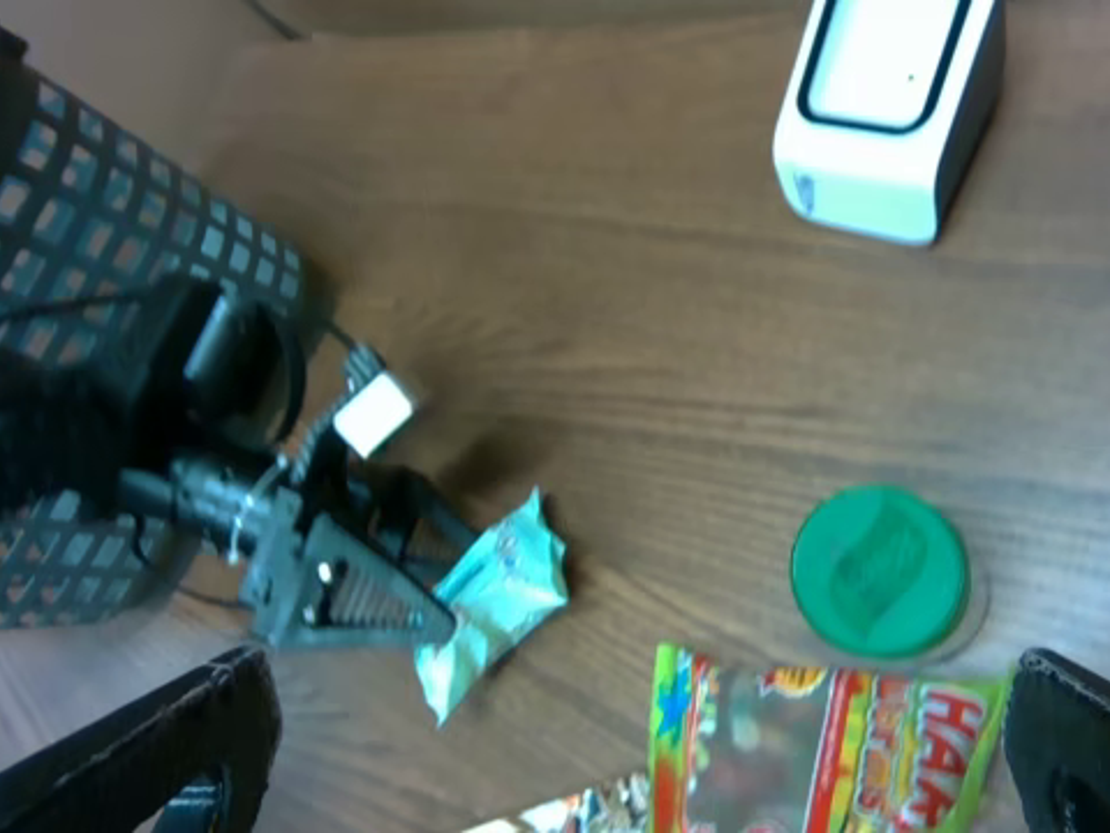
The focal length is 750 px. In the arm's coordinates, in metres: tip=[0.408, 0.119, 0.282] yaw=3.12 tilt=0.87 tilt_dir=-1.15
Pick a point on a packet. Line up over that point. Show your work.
Packet: pixel (817, 750)
Spot straight below the gripper: (927, 681)
Offset right in the picture ≈ -0.042 m
Offset up in the picture ≈ -0.028 m
Picture right, in the arm's axes = (cos(yaw), sin(yaw)) = (cos(3.12), sin(3.12)) = (-1.000, 0.022)
Picture up, in the arm's axes = (-sin(yaw), cos(yaw)) = (-0.022, -1.000)
Move = offset right × picture right + offset up × picture up = -0.042 × (-1.000, 0.022) + (-0.028) × (-0.022, -1.000) = (0.043, 0.027) m
New position = tip + move = (0.408, 0.119) + (0.043, 0.027) = (0.451, 0.146) m
Distance to move = √(0.043² + 0.027²) = 0.051 m
Lined up before the move (within 0.02 m)? 0.051 ≥ 0.02, so no
